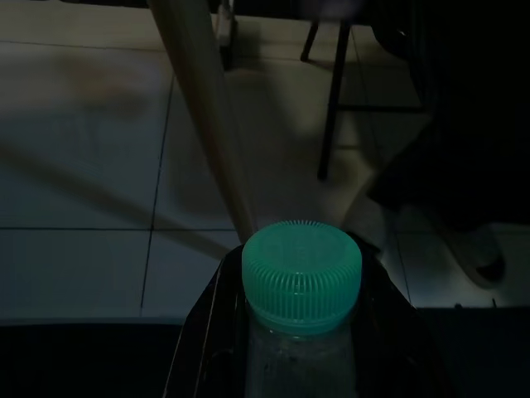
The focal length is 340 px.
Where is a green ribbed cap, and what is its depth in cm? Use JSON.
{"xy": [302, 274], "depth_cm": 6.4}
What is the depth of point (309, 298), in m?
0.063
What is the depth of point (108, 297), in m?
0.583
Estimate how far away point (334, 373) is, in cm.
6.7
